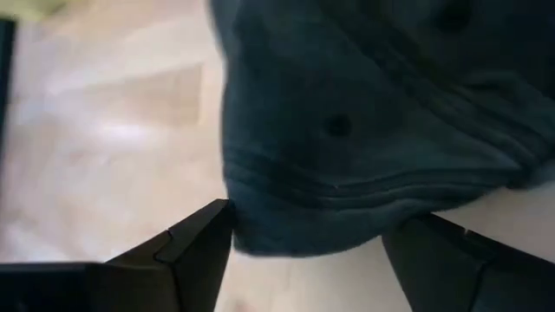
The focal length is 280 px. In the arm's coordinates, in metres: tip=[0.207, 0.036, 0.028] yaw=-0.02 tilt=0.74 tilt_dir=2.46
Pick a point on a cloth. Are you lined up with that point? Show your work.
Cloth: pixel (388, 120)
Going straight down, the gripper lands at: (307, 205)
Offset right in the picture ≈ 0.028 m
Offset up in the picture ≈ 0.032 m
Picture right, in the arm's axes = (cos(yaw), sin(yaw)) = (cos(-0.02), sin(-0.02)) = (1.000, -0.020)
Picture up, in the arm's axes = (-sin(yaw), cos(yaw)) = (0.020, 1.000)
Move = offset right · picture right + offset up · picture up = 0.028 · (1.000, -0.020) + 0.032 · (0.020, 1.000) = (0.029, 0.031) m
New position = tip + move = (0.207, 0.036) + (0.029, 0.031) = (0.236, 0.067) m
Length of the move = √(0.029² + 0.031²) = 0.042 m
Lined up (within 0.02 m)? 0.042 ≥ 0.02, so no
